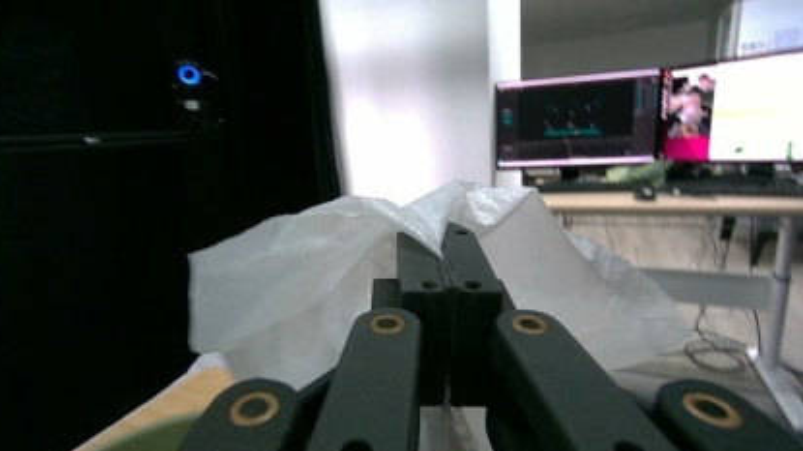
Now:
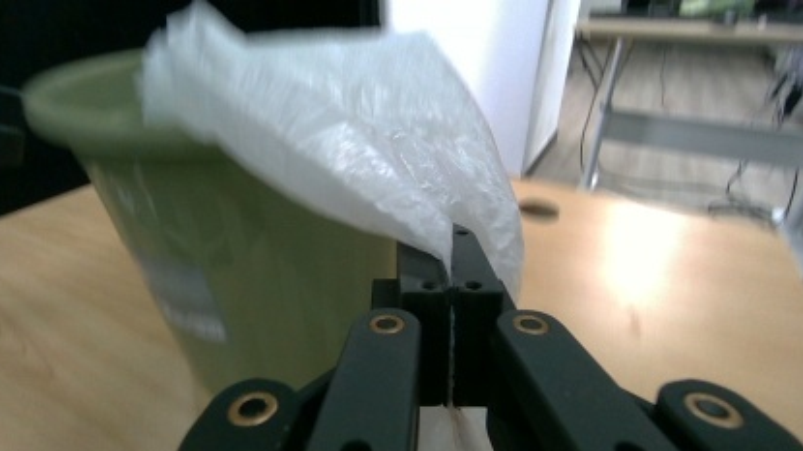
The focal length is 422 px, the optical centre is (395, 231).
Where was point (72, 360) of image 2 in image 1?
out of view
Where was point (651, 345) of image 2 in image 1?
out of view
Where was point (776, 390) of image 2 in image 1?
out of view
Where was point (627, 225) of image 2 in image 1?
out of view
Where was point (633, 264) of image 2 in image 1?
out of view
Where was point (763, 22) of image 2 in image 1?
[676, 191]
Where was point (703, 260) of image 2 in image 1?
out of view
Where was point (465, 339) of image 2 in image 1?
on the gripper
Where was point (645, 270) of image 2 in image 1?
out of view
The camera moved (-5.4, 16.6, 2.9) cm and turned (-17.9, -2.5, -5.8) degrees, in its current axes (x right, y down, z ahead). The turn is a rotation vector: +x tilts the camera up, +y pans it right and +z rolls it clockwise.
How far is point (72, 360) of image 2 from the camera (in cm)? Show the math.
In image 1: out of view, so can't triangulate
Depth ≈ 30.8 cm
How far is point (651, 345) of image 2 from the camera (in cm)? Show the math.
In image 1: out of view, so can't triangulate
Depth ≈ 31.9 cm
